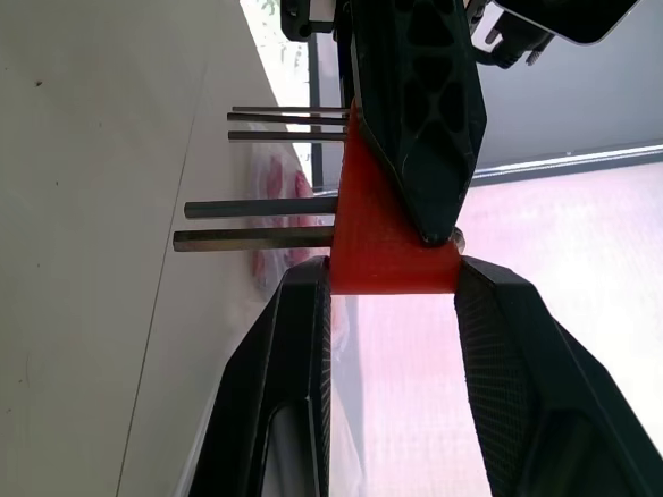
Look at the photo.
**Question:** From the camera's viewpoint, is the spot at pixel (401, 202) closer in than the spot at pixel (152, 301)?
**Answer:** Yes.

**Question:** camera to the spot at pixel (371, 192) distance pls
Report lengths in metres. Just the number.
**Answer:** 0.099

**Question:** Estimate how far from the lens the spot at pixel (386, 281) is. Report lengths in metres. Just the number.
**Answer:** 0.095

**Question:** What distance is the spot at pixel (27, 417) from the camera at, in metres? Just the number.
**Answer:** 0.209

**Question:** distance camera the spot at pixel (504, 274)
Report lengths in metres. Just the number.
**Answer:** 0.084

**Question:** Say the depth of the spot at pixel (542, 473). Report lengths in metres. Just the number.
**Answer:** 0.065

